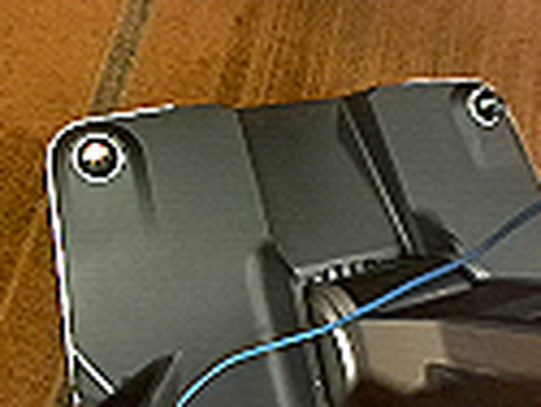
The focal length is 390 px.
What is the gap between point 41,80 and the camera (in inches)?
26.88

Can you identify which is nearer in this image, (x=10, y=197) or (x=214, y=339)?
(x=214, y=339)

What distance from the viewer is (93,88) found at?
2.321 ft

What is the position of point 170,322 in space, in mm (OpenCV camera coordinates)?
(-102, 122, 394)

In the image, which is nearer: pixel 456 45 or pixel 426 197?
pixel 426 197

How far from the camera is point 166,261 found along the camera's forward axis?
1.361 feet

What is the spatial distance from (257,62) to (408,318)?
0.654 meters

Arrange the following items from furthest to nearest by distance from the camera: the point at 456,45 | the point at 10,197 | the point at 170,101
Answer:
the point at 456,45 > the point at 170,101 > the point at 10,197

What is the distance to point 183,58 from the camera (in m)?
0.773

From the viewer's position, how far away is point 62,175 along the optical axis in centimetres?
40.6

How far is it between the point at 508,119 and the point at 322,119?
0.922 feet

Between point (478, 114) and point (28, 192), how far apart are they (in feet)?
2.383

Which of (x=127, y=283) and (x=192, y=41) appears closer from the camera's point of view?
(x=127, y=283)

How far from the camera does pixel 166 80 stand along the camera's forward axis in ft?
2.475

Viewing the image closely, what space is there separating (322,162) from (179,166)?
0.642ft

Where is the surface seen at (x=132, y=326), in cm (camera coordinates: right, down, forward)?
(-14.1, 12.6, 38.9)

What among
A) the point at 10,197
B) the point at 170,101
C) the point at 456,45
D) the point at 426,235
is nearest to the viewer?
the point at 426,235

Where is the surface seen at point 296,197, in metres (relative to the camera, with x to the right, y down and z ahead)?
(0.033, -0.008, 0.513)

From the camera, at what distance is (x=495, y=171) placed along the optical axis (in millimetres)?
581

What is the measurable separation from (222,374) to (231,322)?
51 mm

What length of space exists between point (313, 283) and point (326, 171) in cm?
18.9

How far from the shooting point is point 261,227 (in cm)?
45.1

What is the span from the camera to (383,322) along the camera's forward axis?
0.329 meters
